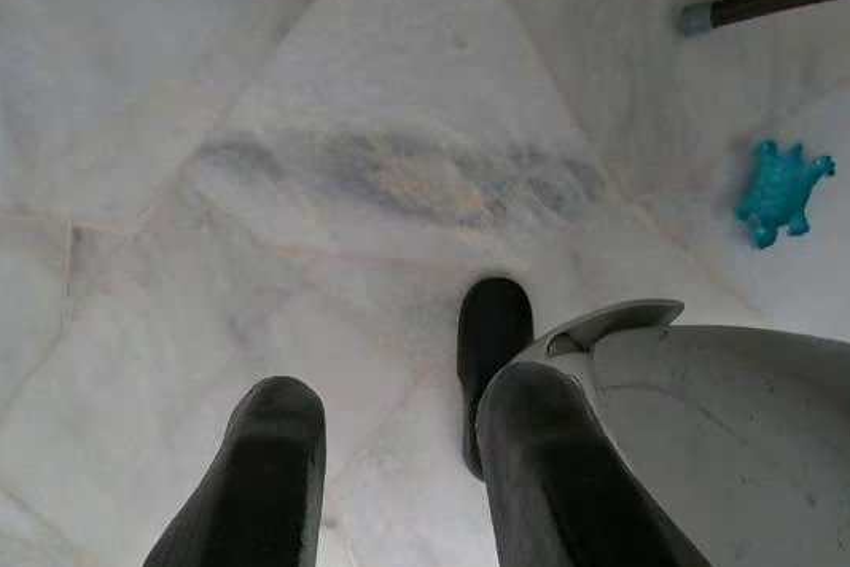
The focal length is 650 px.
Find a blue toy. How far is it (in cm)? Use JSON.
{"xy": [775, 201], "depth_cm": 58.5}
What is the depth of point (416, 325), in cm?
63.4
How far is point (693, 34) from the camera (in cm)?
58.6
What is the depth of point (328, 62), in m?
0.62
